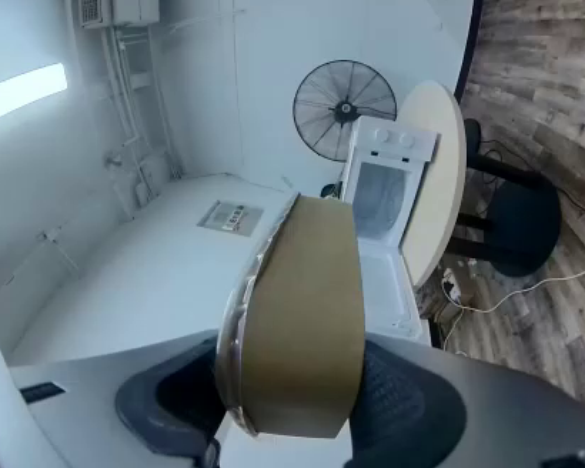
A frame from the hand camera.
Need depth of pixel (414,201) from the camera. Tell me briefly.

0.72 m, roughly.

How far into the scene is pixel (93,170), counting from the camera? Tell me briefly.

Roughly 1.48 m.

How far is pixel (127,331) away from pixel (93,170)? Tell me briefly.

That's roughly 1.45 m.

